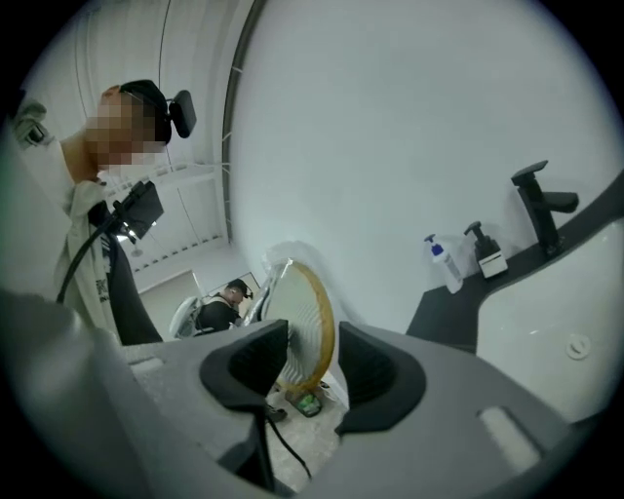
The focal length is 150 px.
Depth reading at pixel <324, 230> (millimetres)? 733
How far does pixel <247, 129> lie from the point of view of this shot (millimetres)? 933
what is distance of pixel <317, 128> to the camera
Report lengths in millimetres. 517
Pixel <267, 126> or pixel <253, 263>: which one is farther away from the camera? pixel <253, 263>
